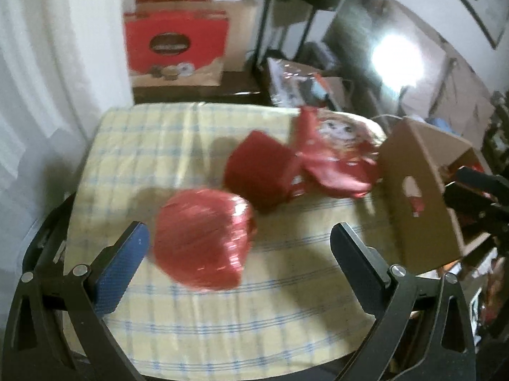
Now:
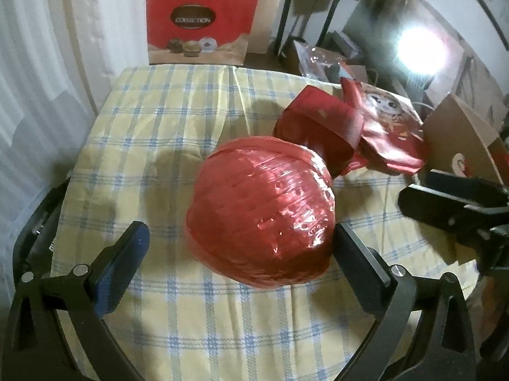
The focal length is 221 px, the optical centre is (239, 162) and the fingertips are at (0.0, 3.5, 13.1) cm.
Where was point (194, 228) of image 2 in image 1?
[156, 255]
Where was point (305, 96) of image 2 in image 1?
[248, 142]
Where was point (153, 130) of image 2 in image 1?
[133, 170]
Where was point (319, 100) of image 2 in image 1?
[260, 145]
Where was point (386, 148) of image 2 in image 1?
[332, 176]
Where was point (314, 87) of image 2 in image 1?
[259, 131]
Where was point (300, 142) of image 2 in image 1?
[239, 185]
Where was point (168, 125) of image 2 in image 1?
[144, 165]
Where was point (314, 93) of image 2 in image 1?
[256, 139]
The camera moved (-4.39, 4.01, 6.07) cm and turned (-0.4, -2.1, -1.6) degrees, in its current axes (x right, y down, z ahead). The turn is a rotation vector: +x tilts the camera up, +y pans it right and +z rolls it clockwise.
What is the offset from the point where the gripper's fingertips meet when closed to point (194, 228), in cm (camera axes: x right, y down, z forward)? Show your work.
Match in image 1: (156, 255)
Lens distortion: too large to triangulate
Depth: about 11.4 cm
Right of the camera: about -2.4 cm
Down from the camera: about 3.6 cm
Offset = (right, down, depth) - fingertips = (-2.4, 3.6, 11.4) - (0.0, 3.5, 13.1) = (-2.4, 0.1, -1.7) cm
Between the fingers? maybe
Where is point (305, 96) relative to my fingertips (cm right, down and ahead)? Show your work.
Match in image 1: (248, 142)
Lens distortion: too large to triangulate
Depth: about 20.5 cm
Right of the camera: about 6.5 cm
Down from the camera: about -6.5 cm
Offset = (right, down, depth) - fingertips = (6.5, -6.5, 20.5) - (0.0, 3.5, 13.1) = (6.5, -10.0, 7.4) cm
Between the fingers? no
